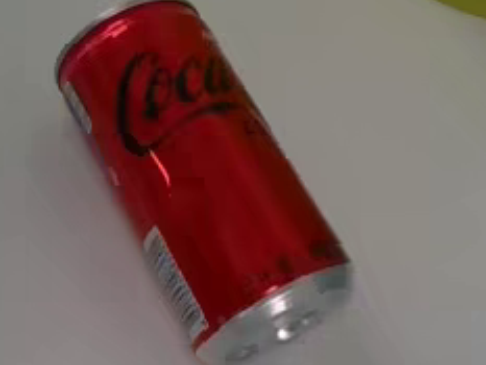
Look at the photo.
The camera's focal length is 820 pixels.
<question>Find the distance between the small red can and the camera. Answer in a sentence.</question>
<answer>The depth is 0.225 m.</answer>
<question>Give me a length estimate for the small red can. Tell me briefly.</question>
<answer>0.111 m.</answer>
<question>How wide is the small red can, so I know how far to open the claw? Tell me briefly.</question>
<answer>Around 0.049 m across.</answer>
